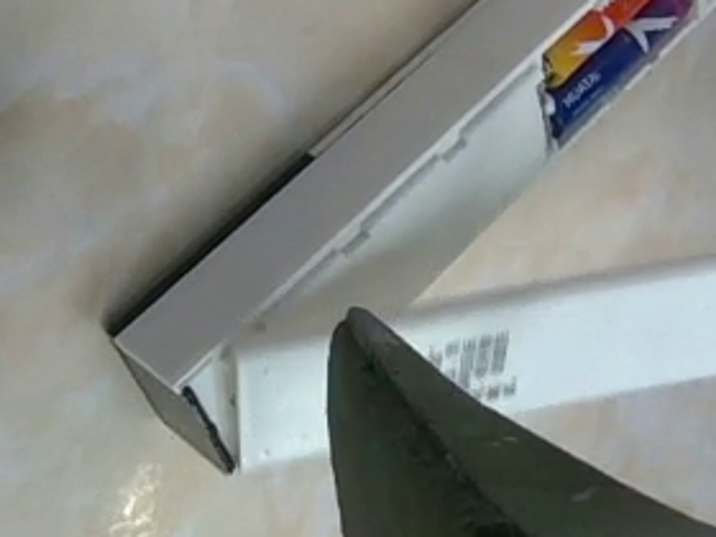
is pixel (614, 149) nearer to camera compared to pixel (295, 366) Answer: nope
How distant is pixel (443, 226) from pixel (295, 366), in centimetres? Roughly is fine. Answer: The distance from pixel (295, 366) to pixel (443, 226) is 4 cm.
Distance of pixel (170, 244) from the lens, in centimetres? Roughly is fine. Answer: From the viewpoint of this photo, pixel (170, 244) is 19 cm away.
I'd like to know the distance between pixel (85, 149) and pixel (170, 244). (Unit: centimetres) Roughly is fine. Answer: The estimated distance from pixel (170, 244) to pixel (85, 149) is 3 cm.
Which is the more faraway one, pixel (85, 149) or pixel (443, 226)? Answer: Comparing pixel (443, 226) and pixel (85, 149), the more distant object is pixel (443, 226).
How far into the scene is pixel (147, 101), counting from the camera, in centimetres? Roughly is fine. Answer: Pixel (147, 101) lies at roughly 18 cm from the camera.
Please report the distance between the lens and pixel (14, 277). (Unit: centimetres) Roughly is fine. Answer: Measured from the camera, pixel (14, 277) is 17 cm away.
